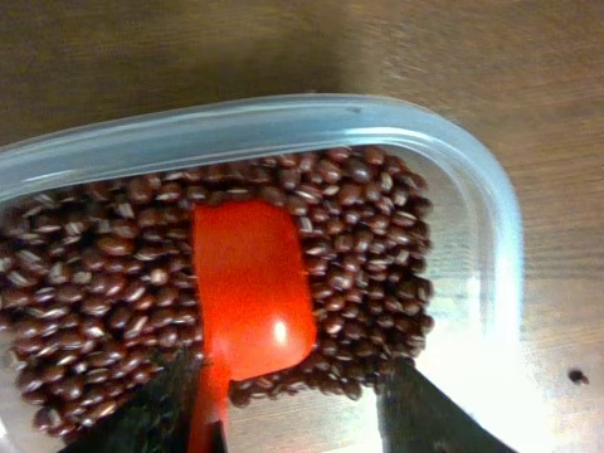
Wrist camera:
The lateral offset of the scoop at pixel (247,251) from the gripper fingertips is 14 mm to the left.
The approach-axis offset between the TCP and the scoop is 29 mm.
